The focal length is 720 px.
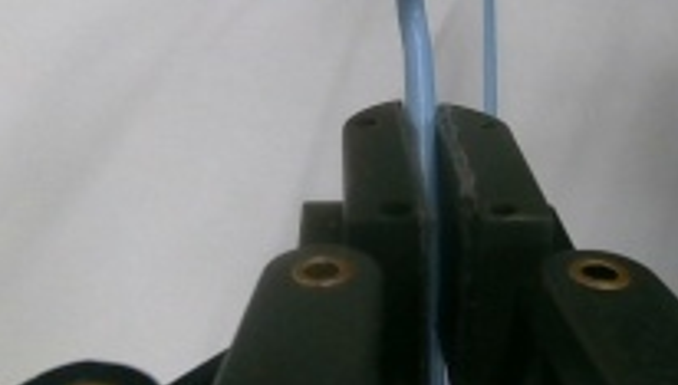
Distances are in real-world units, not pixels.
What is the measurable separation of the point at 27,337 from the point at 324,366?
8.44 inches

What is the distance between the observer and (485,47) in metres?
0.355

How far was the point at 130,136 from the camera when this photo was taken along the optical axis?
29.2cm

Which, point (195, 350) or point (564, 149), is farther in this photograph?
point (564, 149)

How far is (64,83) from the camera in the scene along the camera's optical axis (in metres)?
0.296

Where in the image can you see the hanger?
(422,106)

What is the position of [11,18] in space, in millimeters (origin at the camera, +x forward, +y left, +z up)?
(304, 133, 71)

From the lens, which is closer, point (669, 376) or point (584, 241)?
point (669, 376)

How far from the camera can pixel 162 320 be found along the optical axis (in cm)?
26.1

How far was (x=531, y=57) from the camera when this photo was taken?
0.359 meters

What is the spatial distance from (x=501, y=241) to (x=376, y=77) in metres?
0.255

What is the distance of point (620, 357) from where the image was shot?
2.55 inches

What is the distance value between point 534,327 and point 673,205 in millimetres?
294

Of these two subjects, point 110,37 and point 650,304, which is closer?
point 650,304

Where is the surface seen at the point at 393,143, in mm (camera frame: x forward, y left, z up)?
(106, -8, 7)

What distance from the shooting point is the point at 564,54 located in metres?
0.366

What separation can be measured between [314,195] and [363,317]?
0.743 ft

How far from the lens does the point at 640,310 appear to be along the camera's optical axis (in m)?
0.072
